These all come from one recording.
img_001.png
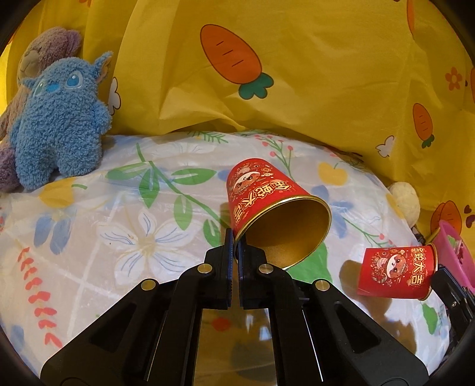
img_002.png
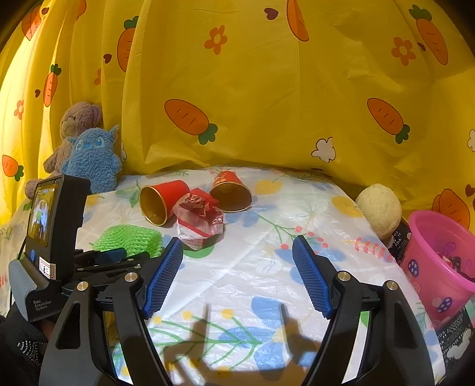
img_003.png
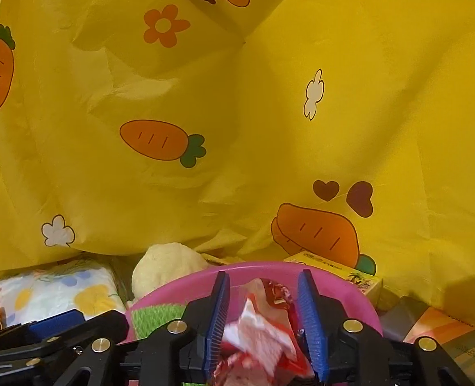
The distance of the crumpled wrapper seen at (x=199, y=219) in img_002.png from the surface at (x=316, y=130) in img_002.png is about 11.7 inches.
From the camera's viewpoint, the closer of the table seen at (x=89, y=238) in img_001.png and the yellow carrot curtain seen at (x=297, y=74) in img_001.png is the table.
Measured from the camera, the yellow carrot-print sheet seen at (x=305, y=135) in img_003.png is 13.3 inches away.
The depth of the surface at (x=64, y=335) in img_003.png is 3.4 inches.
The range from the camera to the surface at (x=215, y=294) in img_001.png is 2.6 inches.
